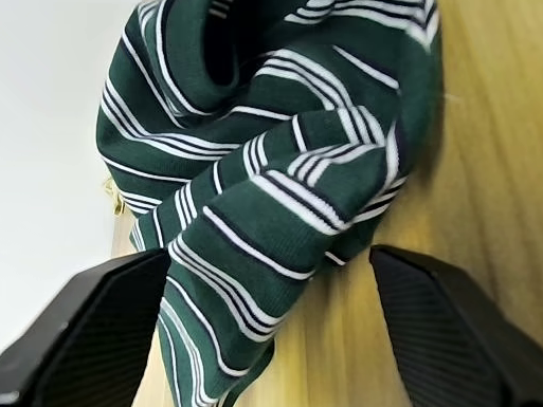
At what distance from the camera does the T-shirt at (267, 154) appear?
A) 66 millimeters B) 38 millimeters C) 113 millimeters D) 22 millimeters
C)
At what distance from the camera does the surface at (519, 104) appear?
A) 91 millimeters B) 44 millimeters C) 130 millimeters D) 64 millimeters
A)
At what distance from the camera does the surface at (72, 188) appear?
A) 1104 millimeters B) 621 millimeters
B)
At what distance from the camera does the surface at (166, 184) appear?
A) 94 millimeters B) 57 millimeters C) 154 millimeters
C)
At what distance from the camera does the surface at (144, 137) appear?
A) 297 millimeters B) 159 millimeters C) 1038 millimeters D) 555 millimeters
B)
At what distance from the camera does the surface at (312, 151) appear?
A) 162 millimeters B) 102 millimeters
B)
